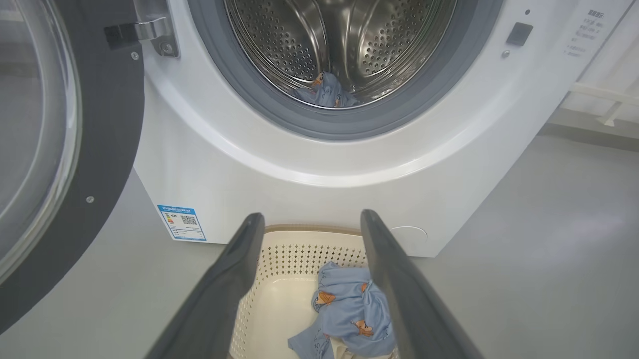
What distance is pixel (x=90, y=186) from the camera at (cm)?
Estimated at 21.4 cm.
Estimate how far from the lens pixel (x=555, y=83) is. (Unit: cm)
About 26.9 cm.
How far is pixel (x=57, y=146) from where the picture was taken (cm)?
Roughly 17.2 cm.
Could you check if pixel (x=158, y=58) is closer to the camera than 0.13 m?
no
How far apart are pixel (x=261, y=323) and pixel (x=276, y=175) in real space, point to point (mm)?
It comes to 265 mm.
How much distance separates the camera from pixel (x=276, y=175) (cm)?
That's 36.6 cm.
